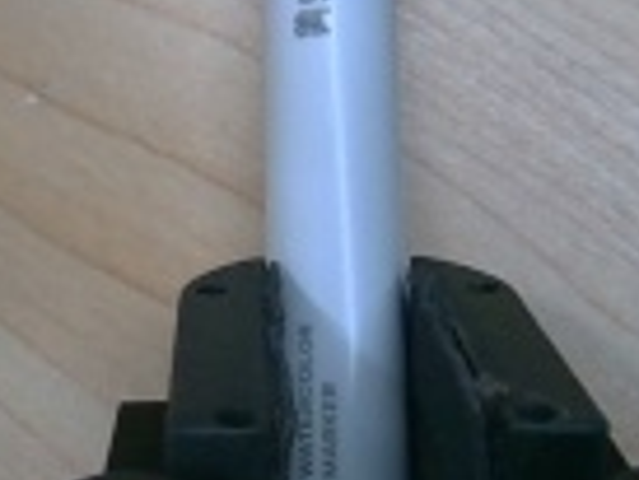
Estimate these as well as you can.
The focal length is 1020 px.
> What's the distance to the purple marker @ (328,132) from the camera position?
roughly 9.2 centimetres
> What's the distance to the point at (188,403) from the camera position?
roughly 7.1 centimetres
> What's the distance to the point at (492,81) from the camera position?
roughly 12.1 centimetres
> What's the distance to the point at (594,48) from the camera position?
roughly 12.2 centimetres
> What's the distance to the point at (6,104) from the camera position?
roughly 12.2 centimetres
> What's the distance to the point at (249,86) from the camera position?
roughly 12.2 centimetres
